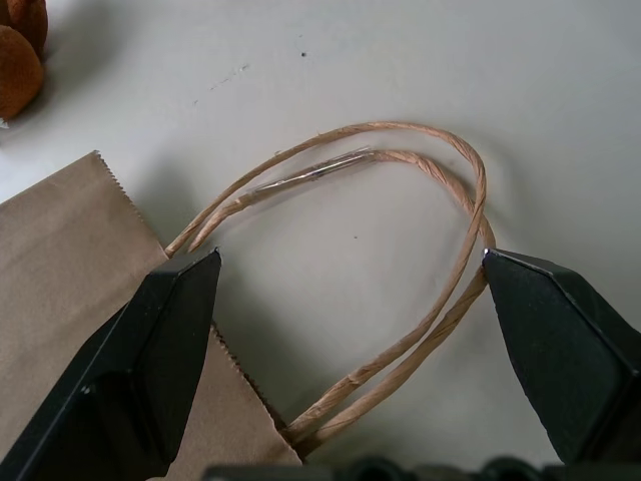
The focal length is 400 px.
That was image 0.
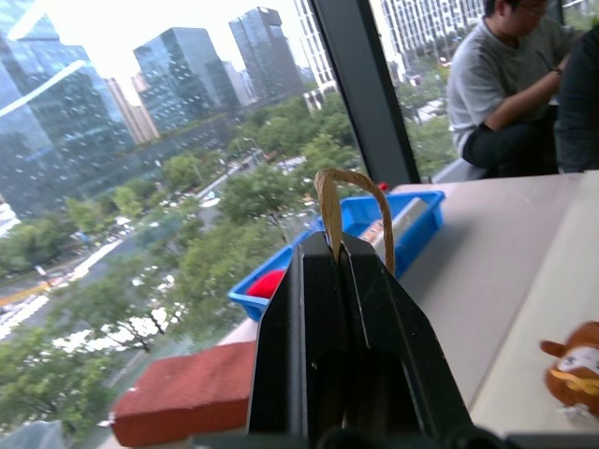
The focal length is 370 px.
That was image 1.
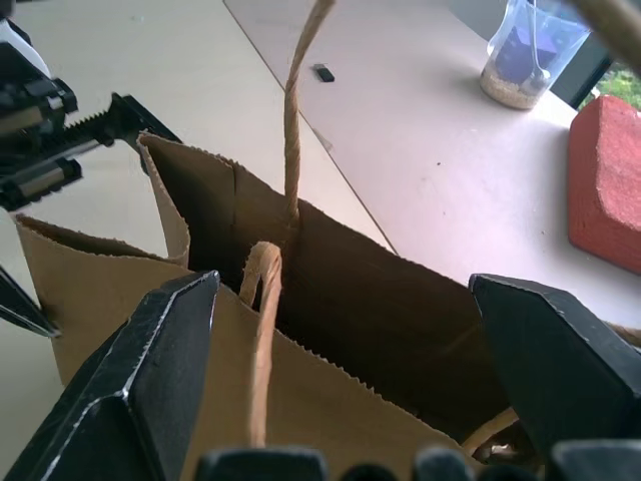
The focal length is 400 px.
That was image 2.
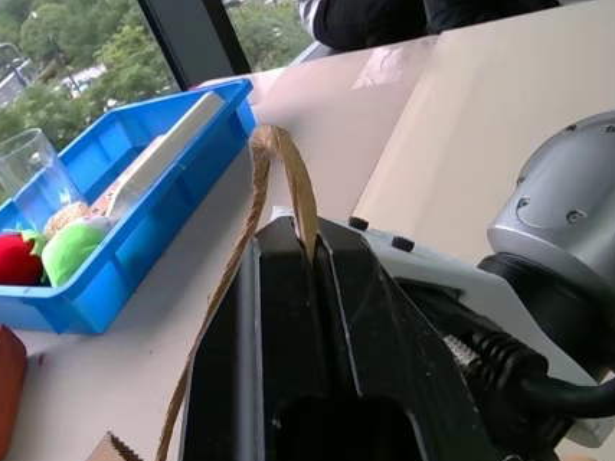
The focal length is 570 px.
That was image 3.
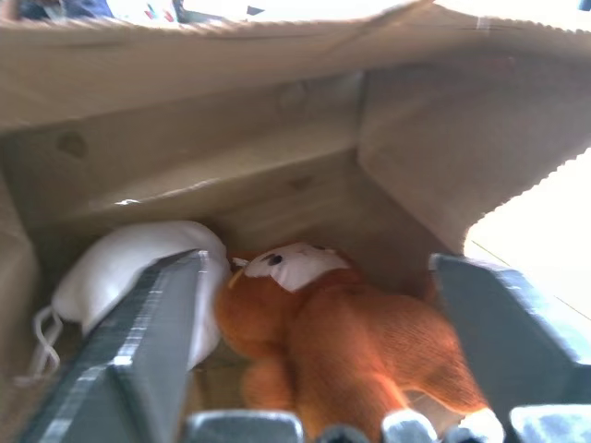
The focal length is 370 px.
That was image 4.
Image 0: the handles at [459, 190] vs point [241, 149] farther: point [241, 149]
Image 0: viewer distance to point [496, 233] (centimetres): 11.6
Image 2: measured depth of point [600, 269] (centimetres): 33.3
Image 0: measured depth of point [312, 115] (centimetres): 15.2
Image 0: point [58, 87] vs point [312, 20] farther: point [58, 87]
